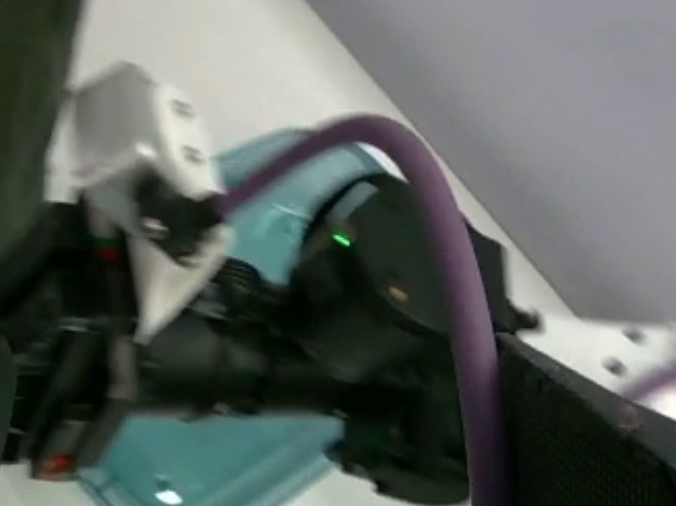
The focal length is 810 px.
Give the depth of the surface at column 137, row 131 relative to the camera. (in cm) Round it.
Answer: 22 centimetres
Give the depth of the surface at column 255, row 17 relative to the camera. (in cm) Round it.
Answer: 89 centimetres
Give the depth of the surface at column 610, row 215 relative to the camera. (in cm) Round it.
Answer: 83 centimetres
